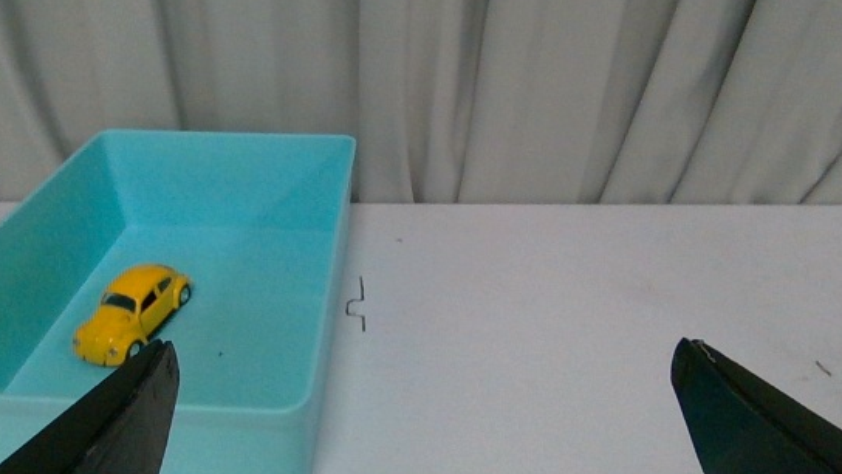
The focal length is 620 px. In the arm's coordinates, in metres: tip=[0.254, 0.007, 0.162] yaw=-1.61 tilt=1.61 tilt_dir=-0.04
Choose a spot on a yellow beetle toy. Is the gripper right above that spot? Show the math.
Yellow beetle toy: pixel (133, 313)
Where the gripper would land: below the image
Gap right in the image ~ -0.163 m
Gap up in the image ~ 0.271 m
Image right, in the arm's axes = (cos(yaw), sin(yaw)) = (cos(-1.61), sin(-1.61)) = (-0.039, -0.999)
Image up, in the arm's axes = (-sin(yaw), cos(yaw)) = (0.999, -0.039)
Move = gap right * image right + gap up * image up = -0.163 * (-0.039, -0.999) + 0.271 * (0.999, -0.039) = (0.277, 0.152) m
Goal = tip + move = (0.254, 0.007) + (0.277, 0.152) = (0.531, 0.159) m
Length of the move = sqrt(0.277**2 + 0.152**2) = 0.316 m
Lined up (within 0.02 m)? 0.316 >= 0.02, so no
